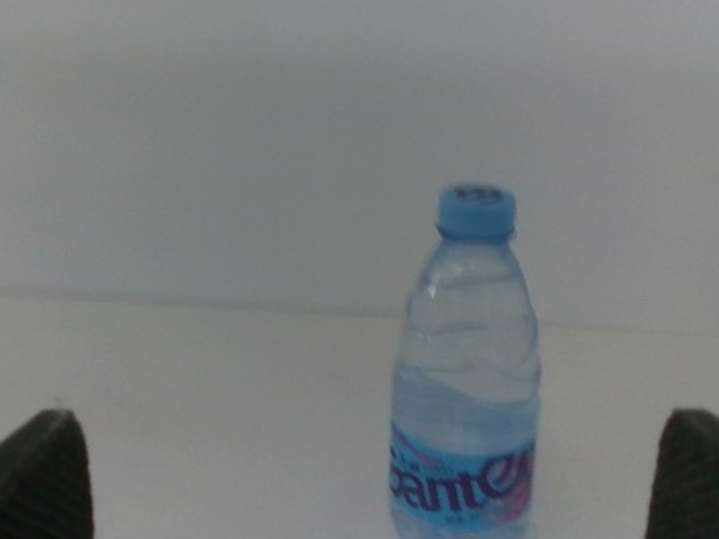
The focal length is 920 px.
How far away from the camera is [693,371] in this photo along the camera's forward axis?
0.60 m

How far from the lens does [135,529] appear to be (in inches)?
16.52

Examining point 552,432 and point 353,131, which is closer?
point 552,432

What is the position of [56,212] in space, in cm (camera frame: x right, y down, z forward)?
(-21.2, -4.0, 63.3)

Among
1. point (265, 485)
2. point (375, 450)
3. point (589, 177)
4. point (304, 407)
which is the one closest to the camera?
point (265, 485)

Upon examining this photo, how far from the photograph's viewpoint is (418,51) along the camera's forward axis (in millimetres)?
582

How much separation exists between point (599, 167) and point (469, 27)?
0.13m

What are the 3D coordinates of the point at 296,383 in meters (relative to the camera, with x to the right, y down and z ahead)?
(-0.038, 0.069, 0.558)

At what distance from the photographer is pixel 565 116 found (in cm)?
59.5

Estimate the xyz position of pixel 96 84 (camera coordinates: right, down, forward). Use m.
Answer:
(-0.174, -0.123, 0.597)

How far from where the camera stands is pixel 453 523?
393 millimetres

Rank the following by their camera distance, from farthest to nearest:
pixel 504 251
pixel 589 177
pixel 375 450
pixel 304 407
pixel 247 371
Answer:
pixel 589 177 > pixel 247 371 > pixel 304 407 > pixel 375 450 > pixel 504 251

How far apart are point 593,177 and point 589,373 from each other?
0.416 ft

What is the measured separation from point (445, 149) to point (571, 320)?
152 mm

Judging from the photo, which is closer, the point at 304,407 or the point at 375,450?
the point at 375,450

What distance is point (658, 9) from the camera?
56.8 centimetres

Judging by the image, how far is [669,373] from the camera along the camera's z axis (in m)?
0.59

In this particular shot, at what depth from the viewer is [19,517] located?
0.10 metres

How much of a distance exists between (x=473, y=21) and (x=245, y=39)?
0.14m

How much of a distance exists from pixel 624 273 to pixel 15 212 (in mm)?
422

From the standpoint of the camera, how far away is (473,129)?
600 millimetres

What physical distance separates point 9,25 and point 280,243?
0.749 feet

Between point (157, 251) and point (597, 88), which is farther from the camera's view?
point (157, 251)
